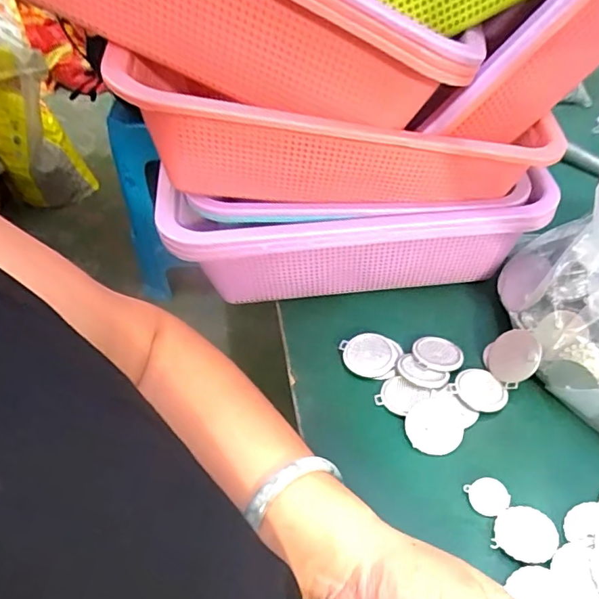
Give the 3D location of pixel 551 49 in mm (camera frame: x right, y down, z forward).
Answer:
(158, -150, 326)

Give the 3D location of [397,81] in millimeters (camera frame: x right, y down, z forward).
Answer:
(58, -118, 305)

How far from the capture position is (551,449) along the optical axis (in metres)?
0.317

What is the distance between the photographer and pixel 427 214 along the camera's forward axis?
1.222 feet

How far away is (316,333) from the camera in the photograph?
0.415 m

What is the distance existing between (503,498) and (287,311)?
236 millimetres

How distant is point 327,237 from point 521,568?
25.0 centimetres

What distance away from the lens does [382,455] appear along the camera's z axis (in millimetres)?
324

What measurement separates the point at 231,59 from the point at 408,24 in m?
0.103

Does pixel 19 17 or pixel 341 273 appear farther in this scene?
pixel 19 17

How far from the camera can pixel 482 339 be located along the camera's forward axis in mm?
402

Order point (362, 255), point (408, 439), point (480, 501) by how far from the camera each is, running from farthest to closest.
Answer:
1. point (362, 255)
2. point (408, 439)
3. point (480, 501)

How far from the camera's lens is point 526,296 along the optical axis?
1.258ft

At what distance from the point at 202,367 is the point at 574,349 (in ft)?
0.835

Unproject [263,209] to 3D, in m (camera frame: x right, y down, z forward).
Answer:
(-0.023, -0.060, 0.385)

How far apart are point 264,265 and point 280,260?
1.3cm

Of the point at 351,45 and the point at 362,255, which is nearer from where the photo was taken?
the point at 351,45

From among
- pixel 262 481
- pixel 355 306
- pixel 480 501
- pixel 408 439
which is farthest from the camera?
pixel 355 306

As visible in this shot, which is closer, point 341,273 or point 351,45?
point 351,45

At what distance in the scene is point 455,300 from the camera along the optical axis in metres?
0.436

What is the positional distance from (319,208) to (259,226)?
0.152 ft

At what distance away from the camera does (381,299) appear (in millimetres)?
445

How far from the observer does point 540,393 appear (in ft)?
1.157
